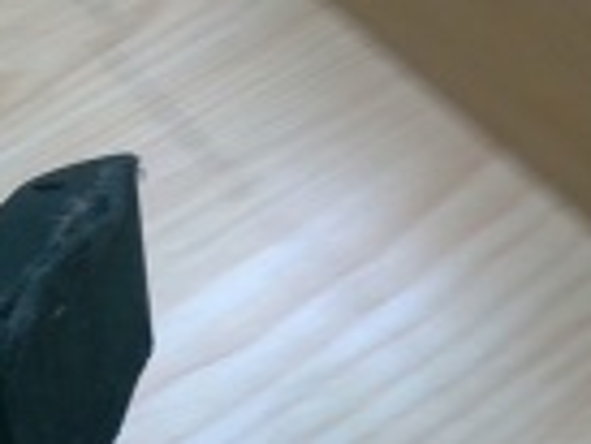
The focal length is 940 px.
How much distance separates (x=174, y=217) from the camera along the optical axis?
24.0 centimetres

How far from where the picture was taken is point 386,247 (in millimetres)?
232

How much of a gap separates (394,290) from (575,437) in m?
0.054

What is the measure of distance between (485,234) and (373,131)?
44 millimetres

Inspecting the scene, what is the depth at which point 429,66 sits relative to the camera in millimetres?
256

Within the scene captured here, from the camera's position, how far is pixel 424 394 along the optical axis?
0.208 metres

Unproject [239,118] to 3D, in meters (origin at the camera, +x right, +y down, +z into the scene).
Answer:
(-0.014, -0.028, 0.259)

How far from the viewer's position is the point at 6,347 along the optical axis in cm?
7.3

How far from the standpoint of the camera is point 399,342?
21.6 cm

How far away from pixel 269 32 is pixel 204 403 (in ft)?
0.390

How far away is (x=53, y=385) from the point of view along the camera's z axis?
8.1 centimetres

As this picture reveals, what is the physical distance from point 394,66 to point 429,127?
2.5cm

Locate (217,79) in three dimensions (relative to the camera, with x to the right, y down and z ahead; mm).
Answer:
(-21, -40, 268)

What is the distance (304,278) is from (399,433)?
0.046 meters

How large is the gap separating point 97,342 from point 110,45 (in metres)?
0.201

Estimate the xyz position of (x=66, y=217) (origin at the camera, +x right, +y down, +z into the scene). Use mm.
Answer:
(-21, 0, 90)

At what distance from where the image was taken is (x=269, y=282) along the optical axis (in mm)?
228

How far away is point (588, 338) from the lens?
0.214m
